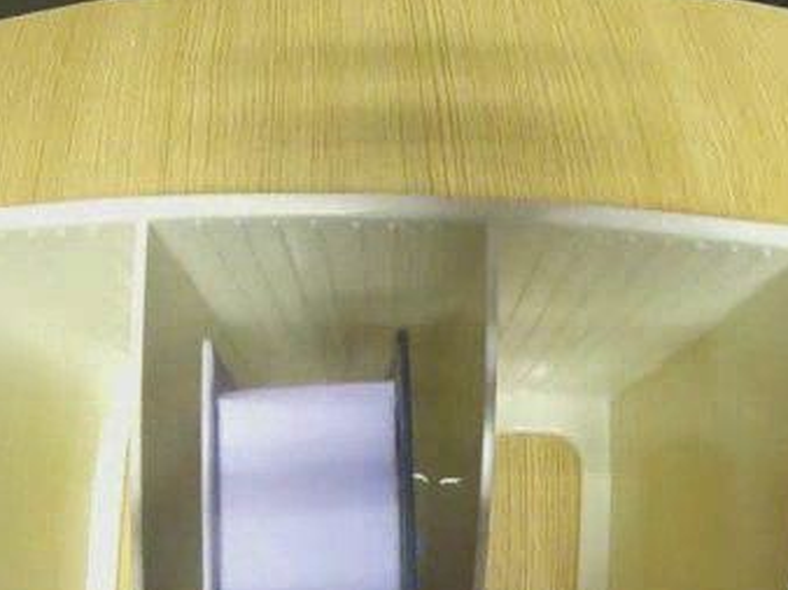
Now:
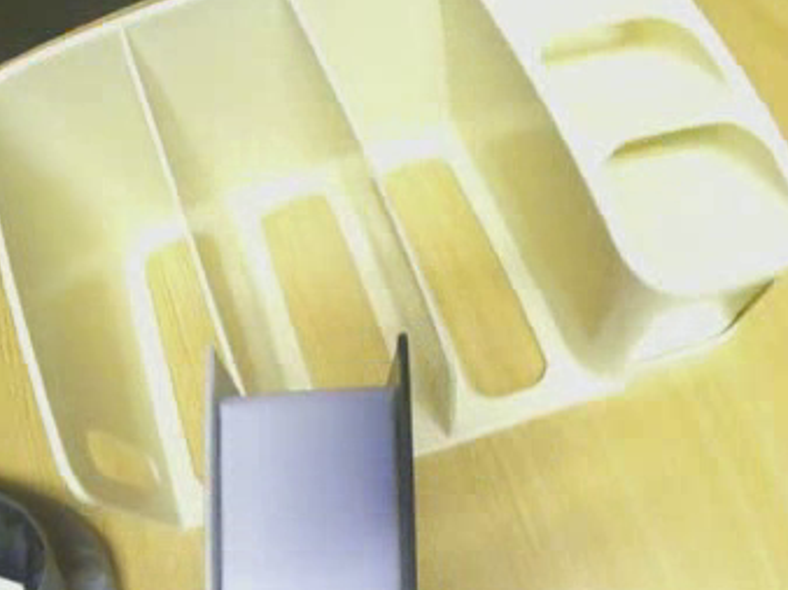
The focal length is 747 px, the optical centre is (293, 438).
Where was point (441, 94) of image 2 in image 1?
[658, 369]
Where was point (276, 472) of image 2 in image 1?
moved
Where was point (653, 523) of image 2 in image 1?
out of view
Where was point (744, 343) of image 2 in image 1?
out of view
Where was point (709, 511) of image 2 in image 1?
out of view
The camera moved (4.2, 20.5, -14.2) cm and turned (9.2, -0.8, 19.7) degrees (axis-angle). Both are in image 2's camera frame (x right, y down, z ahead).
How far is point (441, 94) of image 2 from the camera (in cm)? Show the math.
Same point in image 1: (658, 369)
Lens distortion: too large to triangulate
Estimated depth ≈ 40.9 cm
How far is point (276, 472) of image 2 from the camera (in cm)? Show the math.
Same point in image 1: it moved, so can't triangulate
Estimated depth ≈ 10.6 cm
